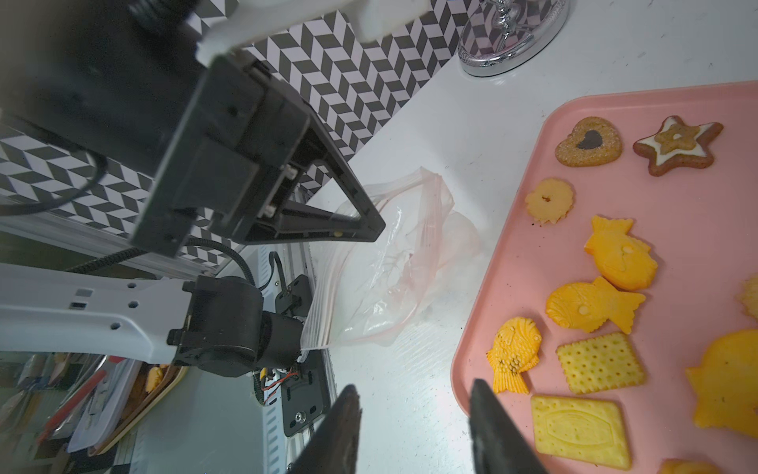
Scanning the photo from top to bottom, do you reach the bumpy fish cookie after the brown heart?
Answer: yes
In image coordinates where x increases rightward, what sign, positive or negative, does the horizontal displacement from the bumpy fish cookie to the brown star have?
Answer: positive
If this shot were displayed mirrored, like a selfie preview, is the brown star on the left or right of the bumpy fish cookie?
Answer: left
If you cut the picture in two and binned the half without the brown heart, which half, left or right, did you bin?
Answer: left
